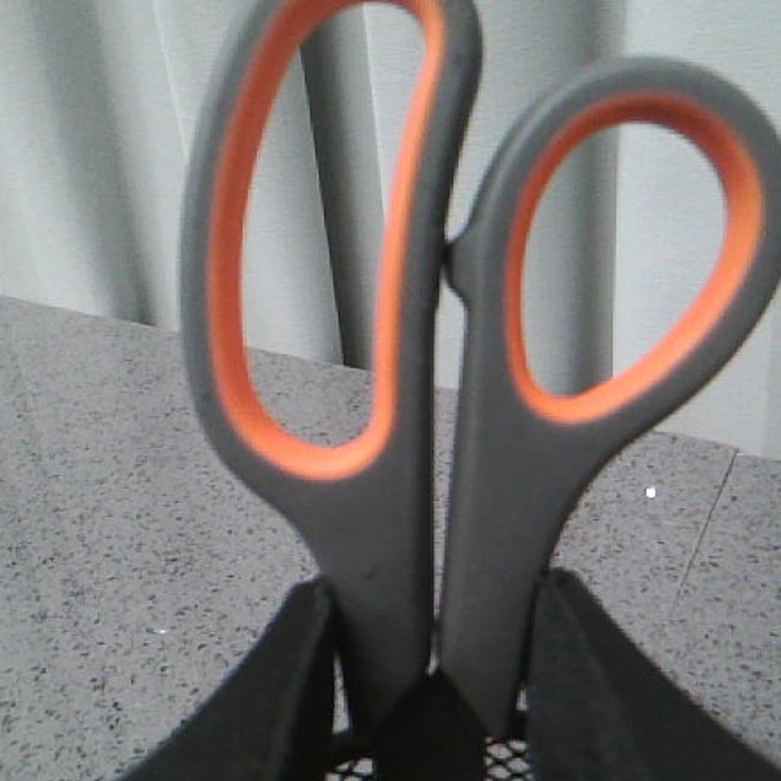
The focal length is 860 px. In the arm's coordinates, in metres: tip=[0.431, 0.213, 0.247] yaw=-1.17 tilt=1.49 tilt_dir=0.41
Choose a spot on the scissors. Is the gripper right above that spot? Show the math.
Scissors: pixel (436, 680)
Spot straight below the gripper: (442, 642)
Error right in the picture ~ -0.001 m
Error up in the picture ~ -0.012 m
Picture right, in the arm's axes = (cos(yaw), sin(yaw)) = (cos(-1.17), sin(-1.17)) = (0.390, -0.921)
Picture up, in the arm's axes = (-sin(yaw), cos(yaw)) = (0.921, 0.390)
Move = error right * picture right + error up * picture up = -0.001 * (0.390, -0.921) + (-0.012) * (0.921, 0.390) = (-0.011, -0.004) m
Goal = tip + move = (0.431, 0.213) + (-0.011, -0.004) = (0.420, 0.209) m
Distance to move = sqrt((-0.011)**2 + (-0.004)**2) = 0.012 m
Lined up (within 0.02 m)? 0.012 < 0.02, so yes
